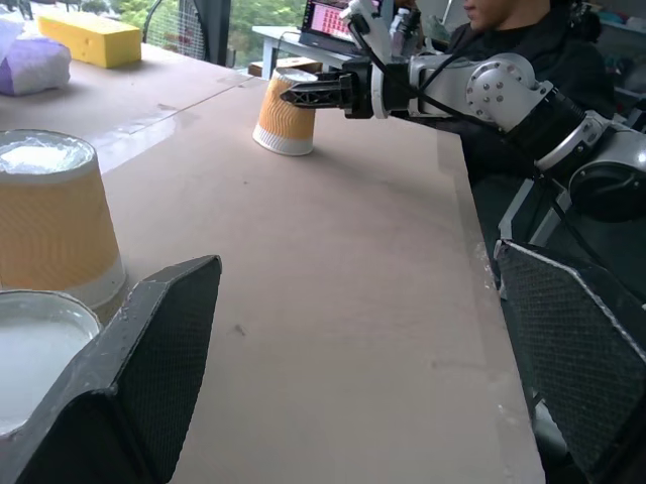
Question: How far is the surface at column 307, row 265 from me, looking through this camera?
Answer: 30.4cm.

Question: How far is the surface at column 244, row 164 from me, looking through this camera?
Answer: 42.5cm.

Question: How far is the surface at column 92, row 170 from me, looking through this camera?
Answer: 20.2cm.

